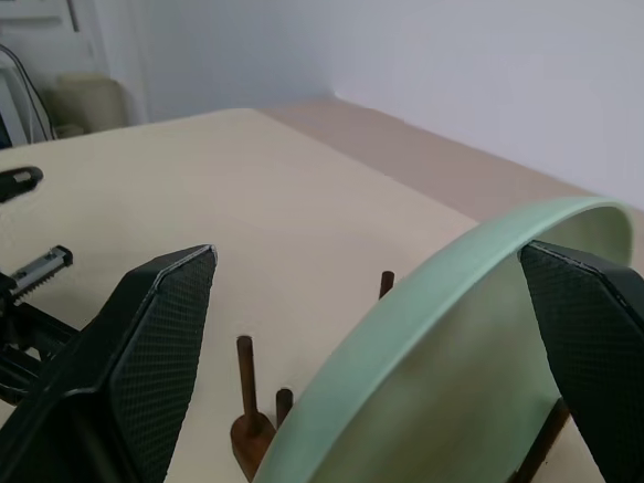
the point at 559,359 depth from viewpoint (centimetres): 8.4
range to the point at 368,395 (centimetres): 7.5
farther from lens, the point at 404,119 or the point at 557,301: point at 404,119
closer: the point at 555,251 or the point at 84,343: point at 84,343
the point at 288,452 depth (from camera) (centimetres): 8.3
